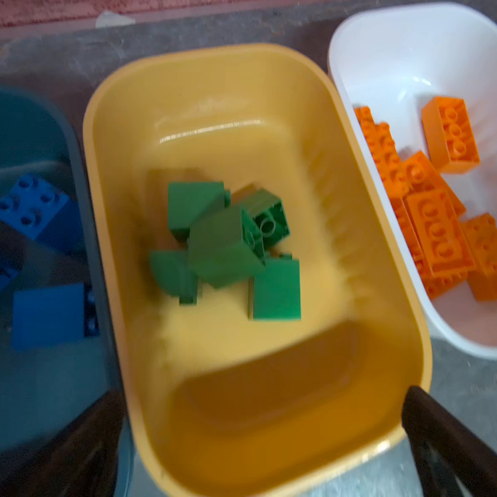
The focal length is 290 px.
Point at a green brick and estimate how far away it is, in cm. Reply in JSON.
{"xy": [275, 285], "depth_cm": 18.9}
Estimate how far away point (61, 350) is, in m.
0.191
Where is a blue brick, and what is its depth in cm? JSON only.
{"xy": [36, 208], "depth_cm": 17.5}
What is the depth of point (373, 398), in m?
0.178
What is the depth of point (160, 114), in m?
0.214
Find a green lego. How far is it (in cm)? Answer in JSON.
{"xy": [225, 243], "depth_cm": 16.5}
